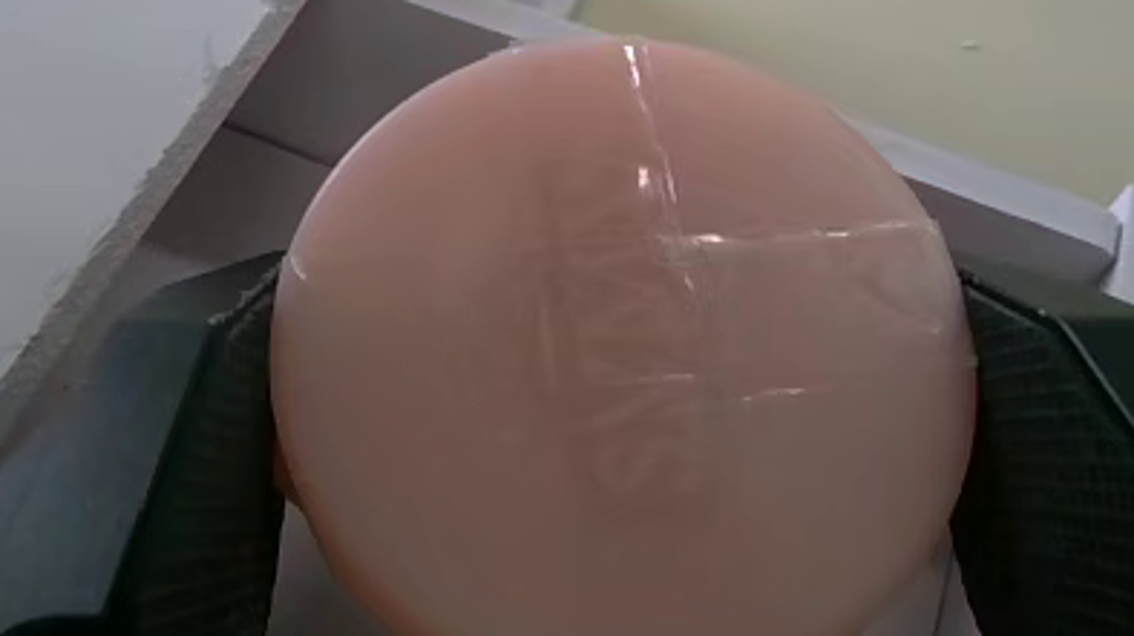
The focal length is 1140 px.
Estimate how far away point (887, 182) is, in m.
0.09
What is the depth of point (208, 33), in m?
0.11
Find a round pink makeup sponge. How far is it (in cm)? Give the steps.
Location: (626, 364)
Endpoints: (372, 130), (865, 623)
Size in the image = √((865 − 372)² + (623 − 130)²) = 697 px
Actual size ≈ 5.4 cm
Depth = focal length × actual size ÷ size in the image = 1140 × 5.4 ÷ 697 = 8.8 cm
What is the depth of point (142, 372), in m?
0.08
